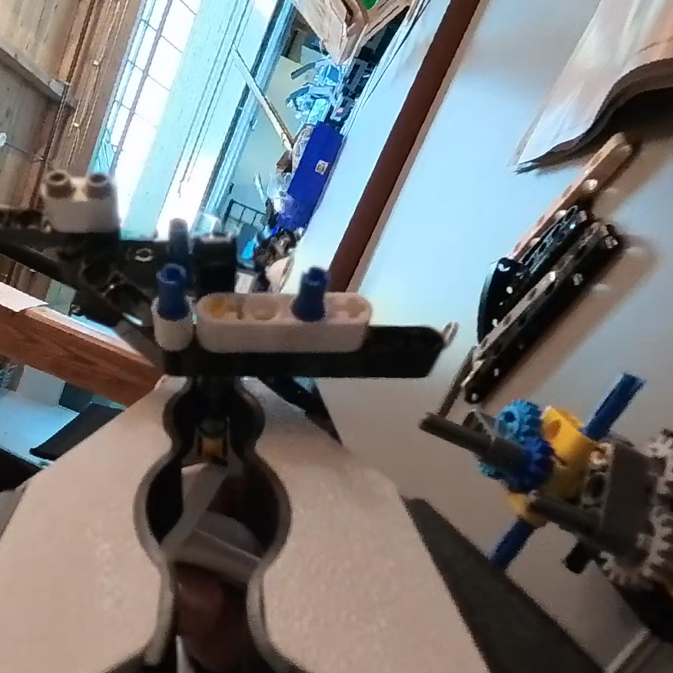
1. Is the point at (598, 465) further back in the scene than the point at (527, 551)? (Y/N)
N
2. what is distance of the point at (92, 415) to the camera
Reply in plain English.
Judging by eye, the point at (92, 415) is 1396 mm from the camera.
3. So which is further, the point at (86, 244) or the point at (296, 475)? Reply in plain English.
Of the point at (86, 244) and the point at (296, 475), the more remote from the camera is the point at (86, 244).
4. Let me know the depth of the point at (192, 359). Reply in plain English.
From where the picture was taken, the point at (192, 359) is about 116 mm away.
5. Could you work out the distance between the point at (192, 359) and the point at (296, 475)? Reply in plain English.
The point at (296, 475) lies at a distance from the point at (192, 359) of about 34 mm.
